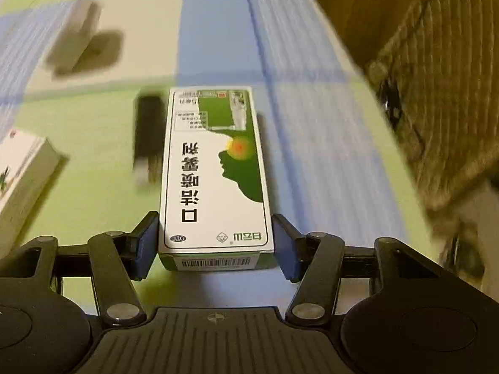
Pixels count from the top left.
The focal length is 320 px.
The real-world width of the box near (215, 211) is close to 4.8cm.
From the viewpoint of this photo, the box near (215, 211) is 13.6cm away.
